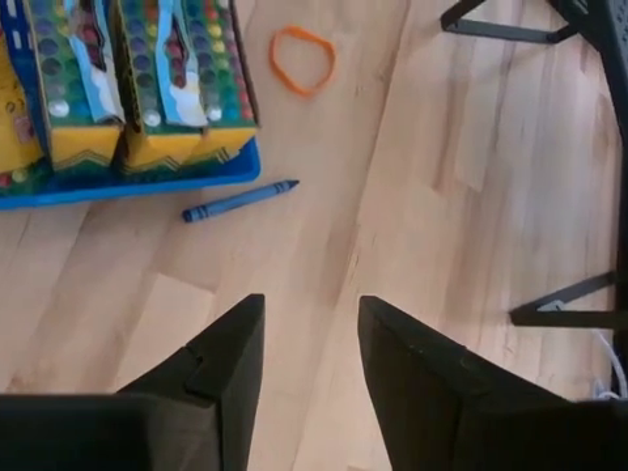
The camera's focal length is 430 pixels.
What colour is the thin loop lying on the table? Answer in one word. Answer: Orange
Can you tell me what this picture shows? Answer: A dark two-fingered gripper is over a wooden surface with a blue crayon, an orange loop and a blue tray of colourful yellow and green boxes.
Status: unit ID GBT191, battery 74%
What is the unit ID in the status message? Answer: GBT191
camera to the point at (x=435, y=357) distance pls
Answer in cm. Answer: It's about 7.3 cm away.
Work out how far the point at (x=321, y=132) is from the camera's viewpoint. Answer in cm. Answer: Estimated at 34.7 cm.
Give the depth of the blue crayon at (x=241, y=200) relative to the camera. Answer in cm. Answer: I'd estimate 29.8 cm.
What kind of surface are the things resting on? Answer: A light wooden surface
